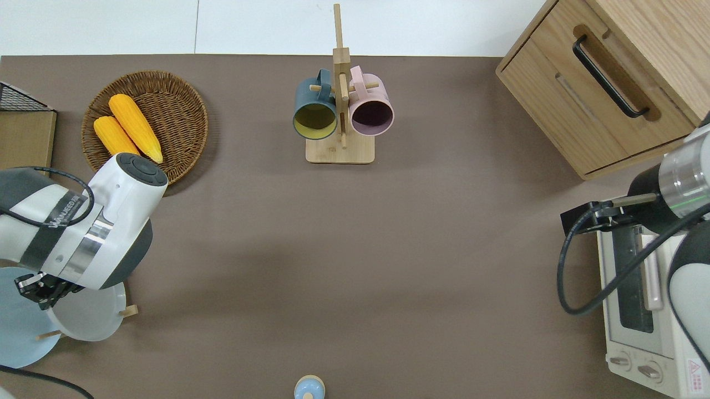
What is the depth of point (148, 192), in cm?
49.9
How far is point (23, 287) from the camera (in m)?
0.566
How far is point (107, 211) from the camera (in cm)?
46.1
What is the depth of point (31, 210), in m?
0.409
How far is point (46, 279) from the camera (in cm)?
57.6
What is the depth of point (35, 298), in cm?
59.5
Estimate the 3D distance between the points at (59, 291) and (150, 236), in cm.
24.6
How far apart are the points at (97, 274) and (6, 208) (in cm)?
11.0
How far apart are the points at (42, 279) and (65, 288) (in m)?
0.063
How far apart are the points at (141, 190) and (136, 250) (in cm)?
7.7
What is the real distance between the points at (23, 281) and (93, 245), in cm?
24.4
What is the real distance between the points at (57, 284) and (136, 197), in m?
0.254
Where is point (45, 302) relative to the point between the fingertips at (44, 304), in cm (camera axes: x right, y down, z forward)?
1.5, -0.7, -1.6
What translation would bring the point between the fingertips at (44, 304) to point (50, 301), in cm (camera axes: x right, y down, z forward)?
2.6, -1.0, -1.9
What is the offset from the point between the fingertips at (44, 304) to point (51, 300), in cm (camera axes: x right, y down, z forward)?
2.7, -1.2, -2.0
